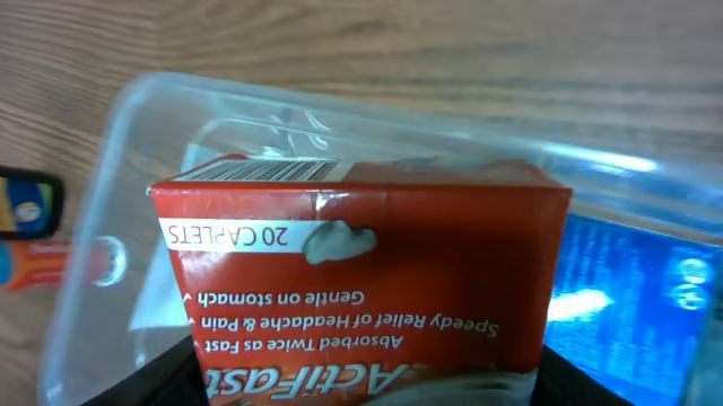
Input: How far from the box seen at x=362, y=271 is the spot at pixel x=37, y=36? Don't guess: give "None" if it isn't shown.
Output: about 40.6 cm
